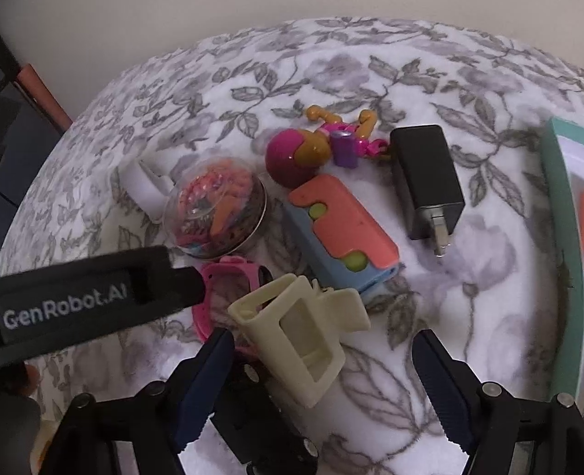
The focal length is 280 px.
Report the point-to-point distance between the spot at (354,329) and the black charger at (428,182). Answer in meters. Answer: It comes to 0.075 m.
Report the point-to-point distance between the pink doll at (311,150) and the cream clip at (300,329). Answer in meters. Answer: It comes to 0.096 m.
Report the point-to-point distance between the spot at (418,431) and the black toy car at (266,436). Answer in meters. Answer: It comes to 0.071 m.
Report the point-to-point distance between the spot at (434,342) and the spot at (537,268). Answer in meters. Answer: It comes to 0.092 m.
Report the point-to-point distance between the spot at (435,391) and the spot at (354,467). Answer in meters. Answer: It comes to 0.064 m.
